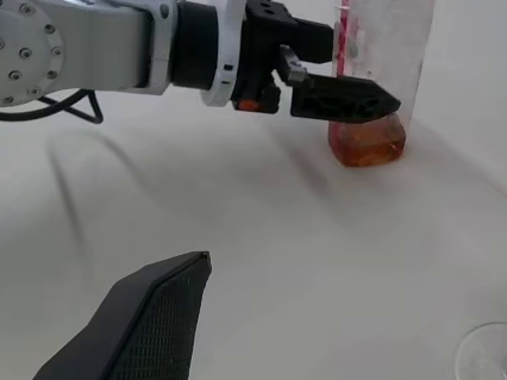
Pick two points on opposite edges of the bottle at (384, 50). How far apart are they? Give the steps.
True size ≈ 6.1 cm
Edges: (334, 47), (424, 54)
Size in the image = √((424 - 334)² + (54 - 47)²) = 90 px
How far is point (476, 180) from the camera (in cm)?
34.7
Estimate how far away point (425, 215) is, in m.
0.318
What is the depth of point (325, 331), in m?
0.248
